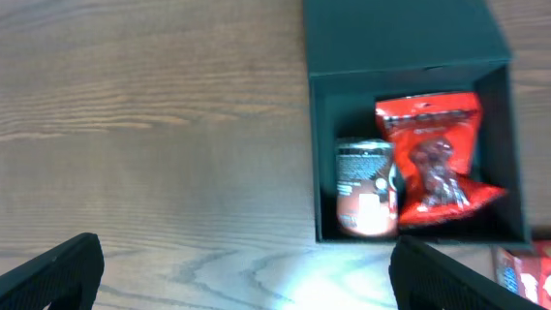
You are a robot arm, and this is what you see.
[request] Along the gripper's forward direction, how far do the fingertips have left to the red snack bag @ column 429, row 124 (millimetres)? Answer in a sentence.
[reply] In the gripper's forward direction, the gap from the tips to the red snack bag measures 262 mm.
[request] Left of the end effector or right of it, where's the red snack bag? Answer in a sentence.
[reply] To grasp the red snack bag, the jaws have to slide right.
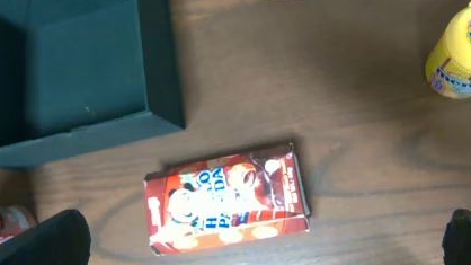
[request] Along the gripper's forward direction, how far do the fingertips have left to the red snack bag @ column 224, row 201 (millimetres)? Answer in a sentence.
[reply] In the gripper's forward direction, the gap from the tips to the red snack bag @ column 224, row 201 measures 183 mm.
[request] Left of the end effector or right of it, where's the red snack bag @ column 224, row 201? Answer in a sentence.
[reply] To grasp the red snack bag @ column 224, row 201, the jaws have to slide left.
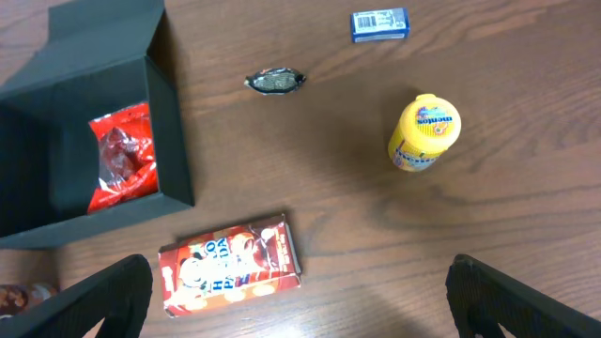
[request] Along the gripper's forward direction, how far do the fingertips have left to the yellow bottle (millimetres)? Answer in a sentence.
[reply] In the gripper's forward direction, the gap from the tips to the yellow bottle measures 209 mm.
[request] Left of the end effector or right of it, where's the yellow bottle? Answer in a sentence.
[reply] To grasp the yellow bottle, the jaws have to slide right.
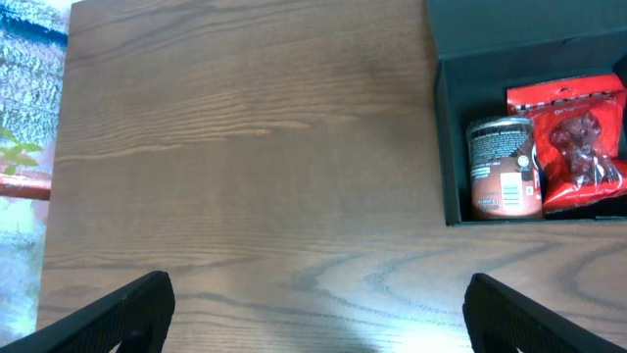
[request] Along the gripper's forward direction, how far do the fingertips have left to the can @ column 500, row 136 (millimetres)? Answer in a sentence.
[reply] In the gripper's forward direction, the gap from the tips to the can measures 237 mm.
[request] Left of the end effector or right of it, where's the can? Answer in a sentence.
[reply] To grasp the can, the jaws have to slide right.
